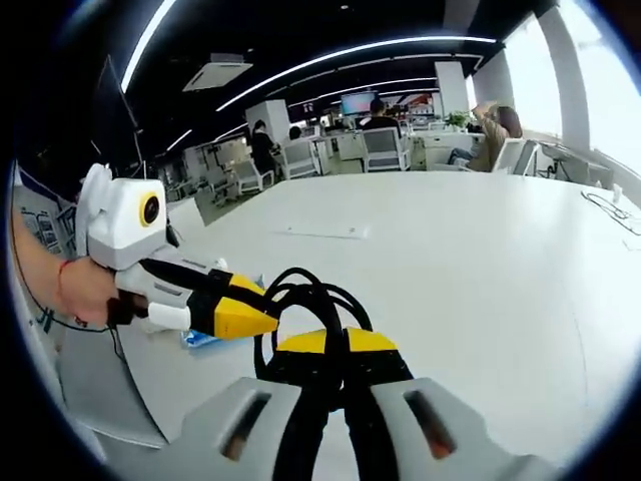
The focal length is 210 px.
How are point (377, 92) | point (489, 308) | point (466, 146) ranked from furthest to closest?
point (377, 92) → point (466, 146) → point (489, 308)

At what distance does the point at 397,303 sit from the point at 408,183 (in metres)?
0.602

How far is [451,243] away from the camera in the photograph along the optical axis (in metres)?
0.401

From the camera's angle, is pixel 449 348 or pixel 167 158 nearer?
pixel 449 348

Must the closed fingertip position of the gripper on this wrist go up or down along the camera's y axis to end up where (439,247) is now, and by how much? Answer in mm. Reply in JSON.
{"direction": "up", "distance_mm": 27}

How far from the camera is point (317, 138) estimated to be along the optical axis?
11.199ft

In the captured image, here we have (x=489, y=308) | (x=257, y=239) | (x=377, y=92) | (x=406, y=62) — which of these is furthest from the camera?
(x=406, y=62)

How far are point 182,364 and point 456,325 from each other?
44.3cm

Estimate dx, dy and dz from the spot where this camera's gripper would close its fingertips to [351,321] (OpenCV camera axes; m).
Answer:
(0.018, 0.076, 0.168)

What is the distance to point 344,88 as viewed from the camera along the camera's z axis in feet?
16.010

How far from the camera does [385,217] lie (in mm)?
567

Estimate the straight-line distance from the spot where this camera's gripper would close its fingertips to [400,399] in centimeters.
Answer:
8.3

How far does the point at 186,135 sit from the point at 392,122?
17.563 feet

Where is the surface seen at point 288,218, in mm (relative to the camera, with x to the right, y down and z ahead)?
(-144, -49, 708)

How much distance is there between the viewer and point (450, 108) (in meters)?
4.179

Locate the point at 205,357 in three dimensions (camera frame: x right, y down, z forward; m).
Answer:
(-0.209, 0.206, 0.260)

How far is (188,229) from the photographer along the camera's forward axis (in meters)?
1.898

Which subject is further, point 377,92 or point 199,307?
point 377,92

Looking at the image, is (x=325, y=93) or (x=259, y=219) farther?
(x=325, y=93)

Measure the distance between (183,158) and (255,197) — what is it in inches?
210.12

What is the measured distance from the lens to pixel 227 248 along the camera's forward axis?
611 millimetres

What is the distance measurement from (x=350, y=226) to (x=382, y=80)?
5.965 m

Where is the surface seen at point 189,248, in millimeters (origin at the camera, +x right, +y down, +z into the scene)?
(-551, 57, 688)

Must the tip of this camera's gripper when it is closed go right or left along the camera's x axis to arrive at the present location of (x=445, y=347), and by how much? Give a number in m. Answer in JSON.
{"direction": "right", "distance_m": 0.135}

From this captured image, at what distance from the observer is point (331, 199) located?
787 millimetres

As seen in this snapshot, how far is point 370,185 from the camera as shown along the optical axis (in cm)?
85.1

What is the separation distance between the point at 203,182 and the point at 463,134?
5.702 metres
